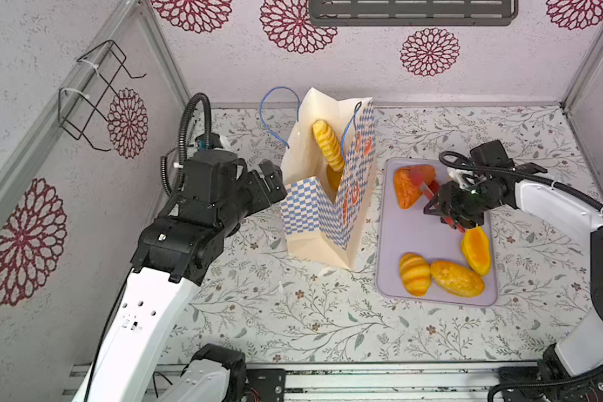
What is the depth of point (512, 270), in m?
0.912
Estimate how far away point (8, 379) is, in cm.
63.9
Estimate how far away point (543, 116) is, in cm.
121.9
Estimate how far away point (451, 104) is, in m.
1.267
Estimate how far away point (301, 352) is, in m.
0.799
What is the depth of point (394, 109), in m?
1.241
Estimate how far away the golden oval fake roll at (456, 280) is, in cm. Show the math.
Physical size ≈ 11.7 cm
Opposite edges: (429, 268), (482, 291)
Apparent size = √((482 − 429)² + (291 − 268)²) = 58 px
Focal length ≈ 400 px
Depth = focal length × physical size ÷ apparent size = 400 × 11.7 ÷ 58 = 80.7 cm
